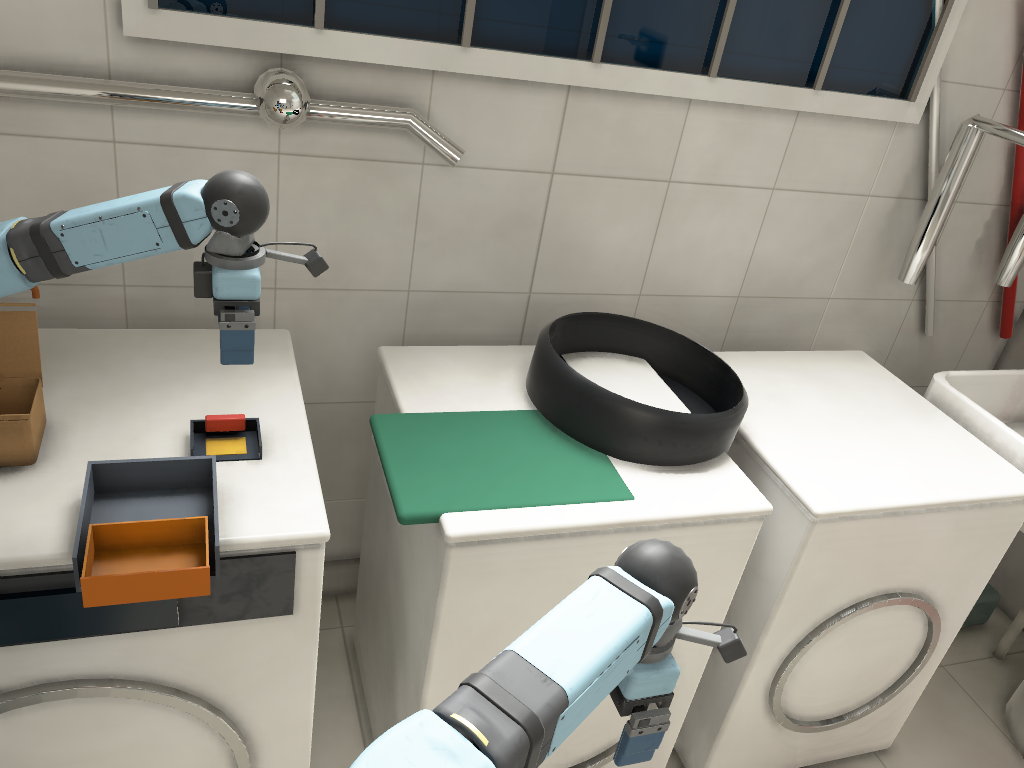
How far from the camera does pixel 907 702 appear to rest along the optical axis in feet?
6.765

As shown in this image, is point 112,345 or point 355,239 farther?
point 355,239

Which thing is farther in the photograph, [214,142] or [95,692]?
[214,142]

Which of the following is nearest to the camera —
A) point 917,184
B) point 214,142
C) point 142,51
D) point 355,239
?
point 142,51

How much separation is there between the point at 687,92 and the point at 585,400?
786 mm

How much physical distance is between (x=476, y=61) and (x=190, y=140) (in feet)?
1.904

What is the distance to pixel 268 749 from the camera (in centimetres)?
140.3

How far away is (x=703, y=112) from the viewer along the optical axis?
1.940 m

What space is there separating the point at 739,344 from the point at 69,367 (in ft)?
5.447

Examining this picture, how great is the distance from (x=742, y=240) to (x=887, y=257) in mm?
490

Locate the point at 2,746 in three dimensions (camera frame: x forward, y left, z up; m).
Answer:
(1.222, 0.738, -0.525)

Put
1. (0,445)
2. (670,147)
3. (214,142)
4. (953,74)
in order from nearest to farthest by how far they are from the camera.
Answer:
1. (0,445)
2. (214,142)
3. (670,147)
4. (953,74)

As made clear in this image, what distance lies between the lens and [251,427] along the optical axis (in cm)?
136.7

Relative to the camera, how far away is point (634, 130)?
1.911 meters

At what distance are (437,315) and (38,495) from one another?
1.015m

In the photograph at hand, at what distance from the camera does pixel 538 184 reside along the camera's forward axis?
190.7 centimetres

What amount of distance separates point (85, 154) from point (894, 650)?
199.2 centimetres

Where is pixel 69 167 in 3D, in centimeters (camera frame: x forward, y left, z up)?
(159.3, 83.6, 40.9)

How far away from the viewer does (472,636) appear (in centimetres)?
144.3

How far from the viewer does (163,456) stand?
1284 mm

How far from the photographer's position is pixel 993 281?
7.923ft

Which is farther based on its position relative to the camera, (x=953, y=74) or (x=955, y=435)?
(x=953, y=74)

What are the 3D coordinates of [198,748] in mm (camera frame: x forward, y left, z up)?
(1350, 502, -584)
